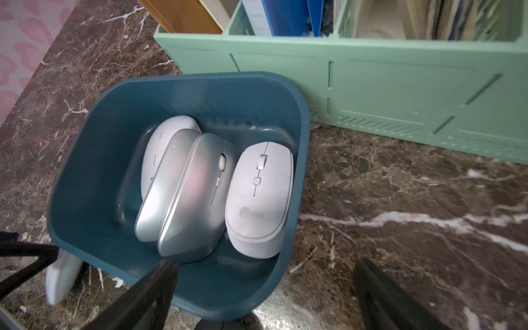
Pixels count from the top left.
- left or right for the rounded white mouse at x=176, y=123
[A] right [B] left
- [B] left
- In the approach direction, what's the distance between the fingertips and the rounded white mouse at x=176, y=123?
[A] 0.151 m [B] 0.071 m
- [A] 0.151 m
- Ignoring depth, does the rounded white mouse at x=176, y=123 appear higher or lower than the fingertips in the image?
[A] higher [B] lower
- [A] higher
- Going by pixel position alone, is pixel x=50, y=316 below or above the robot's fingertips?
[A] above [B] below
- [B] below
